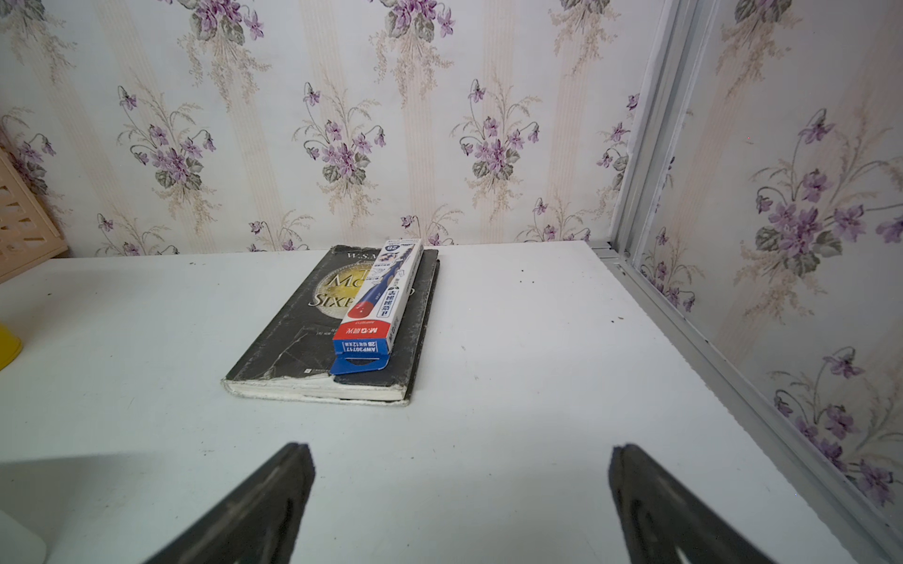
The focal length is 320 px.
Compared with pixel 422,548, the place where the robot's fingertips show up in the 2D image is higher.
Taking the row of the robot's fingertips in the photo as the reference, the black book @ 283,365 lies above it.
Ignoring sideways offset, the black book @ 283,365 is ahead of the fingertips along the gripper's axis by 14.5 cm.
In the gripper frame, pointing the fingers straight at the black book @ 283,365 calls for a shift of 14.6 cm to the left and 9.1 cm down.
